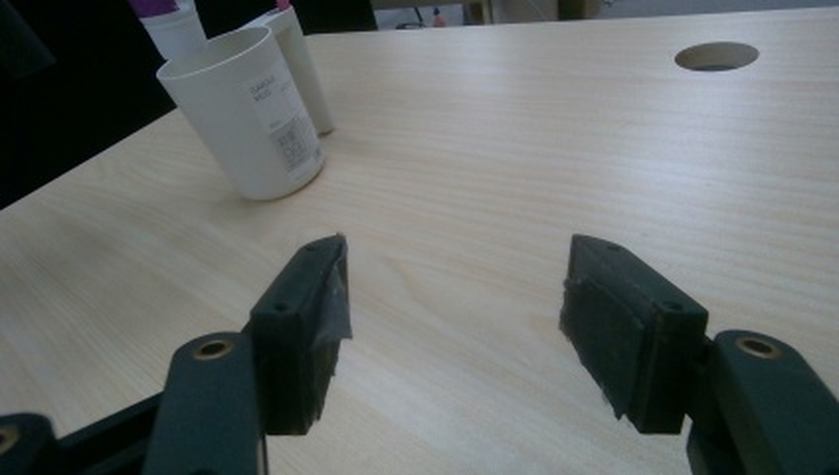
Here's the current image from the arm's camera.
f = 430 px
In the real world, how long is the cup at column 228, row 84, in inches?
4.5 in
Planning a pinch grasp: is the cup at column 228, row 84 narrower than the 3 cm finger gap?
nope
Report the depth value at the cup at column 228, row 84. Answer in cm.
24.8 cm
